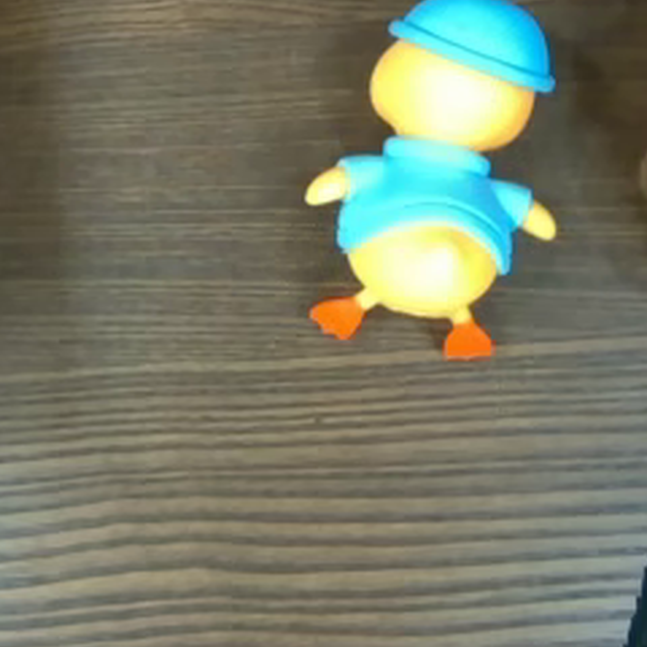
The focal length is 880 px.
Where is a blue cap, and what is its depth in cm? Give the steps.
Position in the image: (462, 22)
Edge pixels: (419, 5), (548, 58)
Span in pixels = sqrt((548 - 419)^2 + (58 - 5)^2) = 139 px
Physical span ≈ 4.2 cm
Depth = focal length * physical span / span in pixels = 880 * 4.2 / 139 = 26.6 cm
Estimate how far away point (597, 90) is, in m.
0.305
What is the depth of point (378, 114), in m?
0.310
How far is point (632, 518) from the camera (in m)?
0.297
